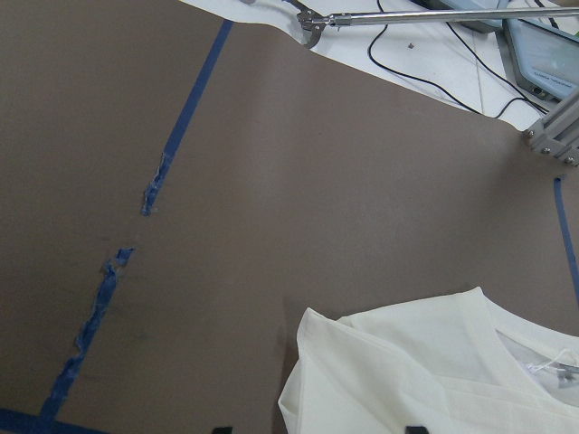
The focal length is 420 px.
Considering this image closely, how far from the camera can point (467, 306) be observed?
0.351m

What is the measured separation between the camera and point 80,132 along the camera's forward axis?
32.6cm

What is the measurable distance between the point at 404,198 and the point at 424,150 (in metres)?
0.074

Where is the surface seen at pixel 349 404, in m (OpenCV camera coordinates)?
(0.040, 0.124, 0.282)

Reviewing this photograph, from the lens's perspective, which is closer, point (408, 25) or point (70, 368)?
point (70, 368)

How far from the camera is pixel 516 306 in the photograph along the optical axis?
0.367m

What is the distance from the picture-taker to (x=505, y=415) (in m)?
0.311

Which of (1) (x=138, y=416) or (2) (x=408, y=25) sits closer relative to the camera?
(1) (x=138, y=416)

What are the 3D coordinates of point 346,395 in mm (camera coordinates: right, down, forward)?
(38, 119, 284)

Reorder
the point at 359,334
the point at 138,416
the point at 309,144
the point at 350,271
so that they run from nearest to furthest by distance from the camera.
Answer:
the point at 138,416 < the point at 359,334 < the point at 350,271 < the point at 309,144

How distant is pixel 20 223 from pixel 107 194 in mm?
58

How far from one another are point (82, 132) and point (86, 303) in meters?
0.140

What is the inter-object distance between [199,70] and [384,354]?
30.0 cm

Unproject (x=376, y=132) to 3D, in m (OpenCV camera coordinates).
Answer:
(0.088, -0.089, 0.428)

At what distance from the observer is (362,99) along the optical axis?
447mm

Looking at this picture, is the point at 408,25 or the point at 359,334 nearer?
the point at 359,334

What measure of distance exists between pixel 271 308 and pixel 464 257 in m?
0.190

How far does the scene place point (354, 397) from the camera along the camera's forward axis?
0.285m

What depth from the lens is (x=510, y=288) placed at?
37.5 centimetres

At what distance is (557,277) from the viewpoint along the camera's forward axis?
40.1cm

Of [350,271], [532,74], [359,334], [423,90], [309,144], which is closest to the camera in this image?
[359,334]

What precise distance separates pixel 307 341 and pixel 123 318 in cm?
12.3

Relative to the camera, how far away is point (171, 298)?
11.12 inches
